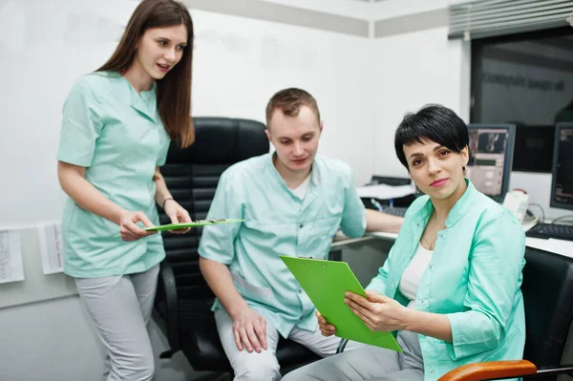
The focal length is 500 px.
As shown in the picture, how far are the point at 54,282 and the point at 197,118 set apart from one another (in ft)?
2.86

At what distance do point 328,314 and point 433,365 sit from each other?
0.94 ft

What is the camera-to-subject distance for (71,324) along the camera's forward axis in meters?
2.10

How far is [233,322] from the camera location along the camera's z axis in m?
1.60

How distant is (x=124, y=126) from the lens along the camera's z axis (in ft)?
5.09

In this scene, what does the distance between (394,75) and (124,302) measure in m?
2.14

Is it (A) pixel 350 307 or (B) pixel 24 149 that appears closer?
(A) pixel 350 307

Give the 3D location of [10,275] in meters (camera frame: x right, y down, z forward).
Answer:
(-1.04, 0.32, 1.89)

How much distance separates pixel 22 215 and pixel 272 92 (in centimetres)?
135

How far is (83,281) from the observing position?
154 cm

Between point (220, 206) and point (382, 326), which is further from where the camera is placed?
point (220, 206)

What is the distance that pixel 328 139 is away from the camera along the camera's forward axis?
296cm

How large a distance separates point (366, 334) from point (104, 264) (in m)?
0.83

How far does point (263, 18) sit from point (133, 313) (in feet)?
5.42

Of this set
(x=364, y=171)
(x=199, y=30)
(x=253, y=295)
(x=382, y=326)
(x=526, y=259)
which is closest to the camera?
(x=382, y=326)

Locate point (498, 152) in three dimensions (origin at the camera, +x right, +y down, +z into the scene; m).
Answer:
(0.94, -0.17, 2.21)

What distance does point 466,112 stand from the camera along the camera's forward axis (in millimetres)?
2766

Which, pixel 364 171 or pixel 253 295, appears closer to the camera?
pixel 253 295

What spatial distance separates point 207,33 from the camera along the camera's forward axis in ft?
7.75

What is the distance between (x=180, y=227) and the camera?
1354 mm

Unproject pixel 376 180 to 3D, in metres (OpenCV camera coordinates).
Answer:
(0.53, -0.06, 2.94)

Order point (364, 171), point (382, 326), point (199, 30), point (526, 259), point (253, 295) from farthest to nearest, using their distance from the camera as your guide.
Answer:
1. point (364, 171)
2. point (199, 30)
3. point (253, 295)
4. point (526, 259)
5. point (382, 326)

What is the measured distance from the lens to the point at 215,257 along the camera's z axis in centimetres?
171
